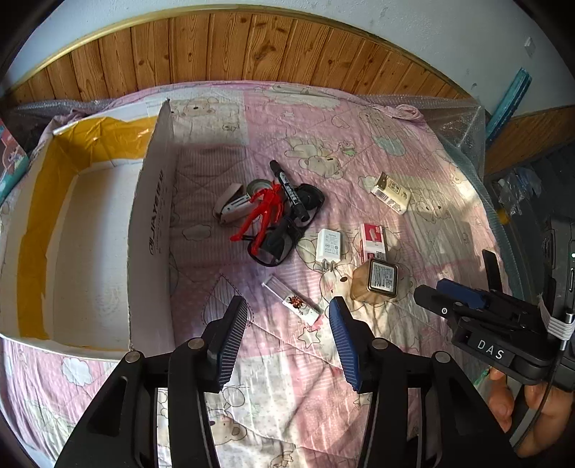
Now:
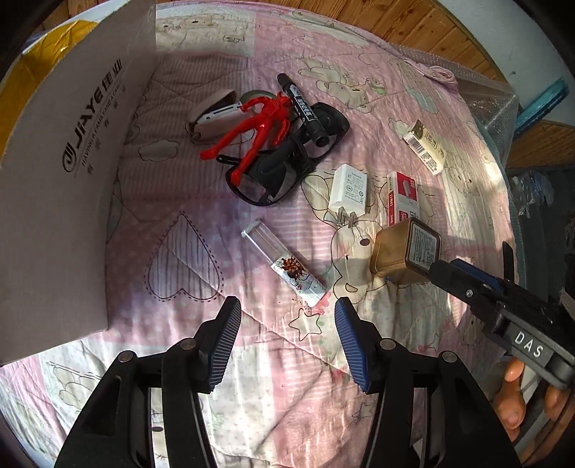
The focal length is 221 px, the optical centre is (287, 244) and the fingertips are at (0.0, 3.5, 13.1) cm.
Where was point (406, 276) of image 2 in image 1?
[379, 298]
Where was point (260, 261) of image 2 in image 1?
[275, 300]
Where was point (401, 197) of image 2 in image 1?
[368, 242]
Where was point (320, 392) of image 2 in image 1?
[325, 383]
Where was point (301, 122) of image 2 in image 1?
[290, 204]
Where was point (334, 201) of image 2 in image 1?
[318, 255]
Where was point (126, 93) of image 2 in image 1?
[167, 191]
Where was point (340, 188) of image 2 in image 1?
[321, 246]
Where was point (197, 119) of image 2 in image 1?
[221, 210]
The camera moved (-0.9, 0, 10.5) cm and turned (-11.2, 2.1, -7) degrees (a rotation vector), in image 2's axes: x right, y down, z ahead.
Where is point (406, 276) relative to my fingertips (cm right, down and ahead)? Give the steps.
Match in image 1: (379, 298)
Lens distortion: too large to triangulate
Depth by eye ≈ 17.6 cm
Right of the camera ≈ 10.7 cm
Down from the camera ≈ 2.9 cm
From the fingertips = (right, down, depth) - fingertips = (10.7, 2.9, 17.6) - (0.0, 3.5, 13.1) = (10.7, -0.6, 4.5) cm
Between the fingers? no
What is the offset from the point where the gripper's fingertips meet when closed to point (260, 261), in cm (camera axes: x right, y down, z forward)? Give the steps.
Match in image 1: (275, 300)
Lens distortion: small
Corrected for the turn = (275, 300) rotated by (11.2, -2.1, 7) degrees = (263, 254)
Shift in y = 254 - 261 = -7 px, too small to triangulate
Depth by eye ≈ 17.2 cm
Right of the camera = (x - centre x) · depth / focal length = (260 - 287) · 17.2 / 221 = -2.1 cm
Down from the camera = (y - centre y) · depth / focal length = (261 - 244) · 17.2 / 221 = 1.3 cm
From the fingertips = (right, down, depth) - fingertips = (-2.1, 1.3, 17.2) - (0.0, 3.5, 13.1) = (-2.1, -2.2, 4.1) cm
Between the fingers? no
